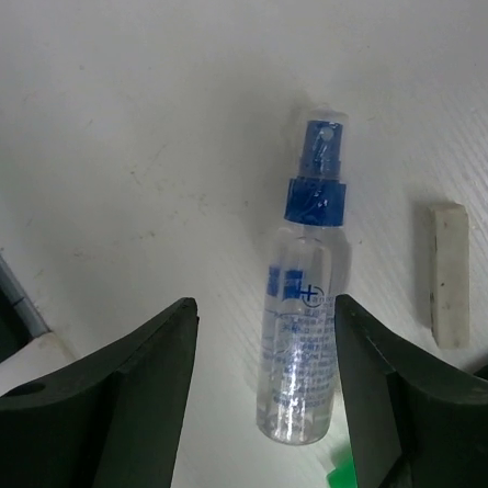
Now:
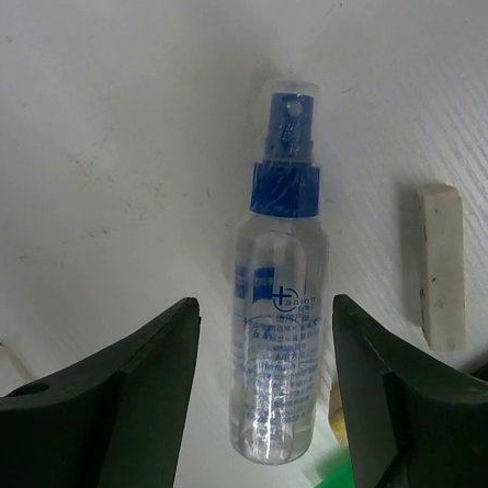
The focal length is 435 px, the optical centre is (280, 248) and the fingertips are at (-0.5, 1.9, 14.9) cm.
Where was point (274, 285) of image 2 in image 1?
[303, 284]
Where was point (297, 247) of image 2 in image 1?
[324, 252]
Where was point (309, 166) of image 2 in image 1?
[337, 182]
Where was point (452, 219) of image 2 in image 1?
[459, 233]
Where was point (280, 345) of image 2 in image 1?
[306, 337]
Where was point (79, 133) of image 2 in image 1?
[135, 148]
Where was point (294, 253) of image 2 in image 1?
[321, 258]
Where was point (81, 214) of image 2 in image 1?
[133, 218]
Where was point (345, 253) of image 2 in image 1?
[365, 260]
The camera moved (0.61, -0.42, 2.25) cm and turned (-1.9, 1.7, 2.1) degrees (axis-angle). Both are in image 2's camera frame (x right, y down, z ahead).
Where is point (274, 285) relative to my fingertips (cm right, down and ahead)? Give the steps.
Same point in image 1: (303, 284)
Lens distortion: small
With the camera's turn undone = (303, 284) rotated by (1.9, -1.7, -2.1) degrees = (291, 269)
Parallax in x = 291 − 274 = 17 px
Pixels from centre = 291 − 280 = 11 px
Depth = (focal length × move right − pixels from centre × move ahead) ÷ parallax = (435 × 0.61 − 11 × 2.25) ÷ 17 = (265.35 − 24.75) ÷ 17 = 240.6 ÷ 17 = 14.2 cm
Right of the camera = (x − centre x) × depth ÷ focal length = (274 − 280) × 14.2 ÷ 435 = -0.2 cm
Down from the camera = (y − centre y) × depth ÷ focal length = (285 − 248) × 14.2 ÷ 435 = 1.2 cm
Offset = (right, down, depth) − fingertips = (-0.2, 1.2, 14.2) − (-0.5, 1.9, 14.9) = (0.3, -0.7, -0.7) cm
Between the fingers? maybe
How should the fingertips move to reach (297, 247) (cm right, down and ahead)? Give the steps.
Same point in image 1: (324, 252)
Lens distortion: small
With the camera's turn undone = (324, 252) rotated by (1.9, -1.7, -2.1) degrees = (311, 236)
Parallax in x = 311 − 297 = 14 px
Pixels from centre = 311 − 280 = 31 px
Depth = (focal length × move right − pixels from centre × move ahead) ÷ parallax = (435 × 0.61 − 31 × 2.25) ÷ 14 = (265.35 − 69.75) ÷ 14 = 195.6 ÷ 14 = 14.0 cm
Right of the camera = (x − centre x) × depth ÷ focal length = (297 − 280) × 14.0 ÷ 435 = 0.5 cm
Down from the camera = (y − centre y) × depth ÷ focal length = (247 − 248) × 14.0 ÷ 435 = 0.0 cm
Offset = (right, down, depth) − fingertips = (0.5, 0.0, 14.0) − (-0.5, 1.9, 14.9) = (1.0, -1.9, -0.9) cm
Between the fingers? no
